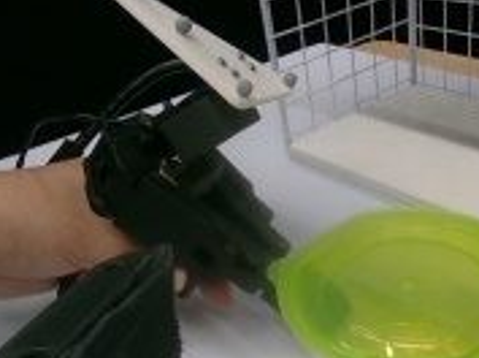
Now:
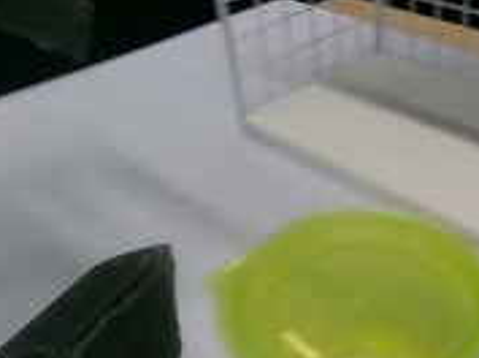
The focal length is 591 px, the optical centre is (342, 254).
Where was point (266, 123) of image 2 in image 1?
[311, 148]
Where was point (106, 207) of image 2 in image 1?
hidden
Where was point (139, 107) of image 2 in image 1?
hidden
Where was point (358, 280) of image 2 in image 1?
[406, 269]
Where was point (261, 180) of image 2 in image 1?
[308, 198]
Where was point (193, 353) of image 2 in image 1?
[250, 349]
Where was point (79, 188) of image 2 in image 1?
hidden
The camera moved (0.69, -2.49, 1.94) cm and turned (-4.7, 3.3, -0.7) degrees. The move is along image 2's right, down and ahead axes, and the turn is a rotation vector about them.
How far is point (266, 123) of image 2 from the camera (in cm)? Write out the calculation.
In image 1: (311, 148)
Lens distortion: small
Corrected for the turn = (311, 148) rotated by (4.7, -3.3, 0.7) degrees = (277, 96)
Disparity in y = 96 - 123 = -27 px
Pixels from centre = 96 - 254 = -158 px
Depth = (focal length * move down - pixels from centre * move ahead) / disparity = (591 * (-2.49) - (-158) * 1.94) / (-27) = (-1471.59 - (-306.52)) / (-27) = -1165.07 / (-27) = 43.2 cm
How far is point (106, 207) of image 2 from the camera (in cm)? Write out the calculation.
In image 1: hidden, so can't triangulate
Depth ≈ 38.0 cm
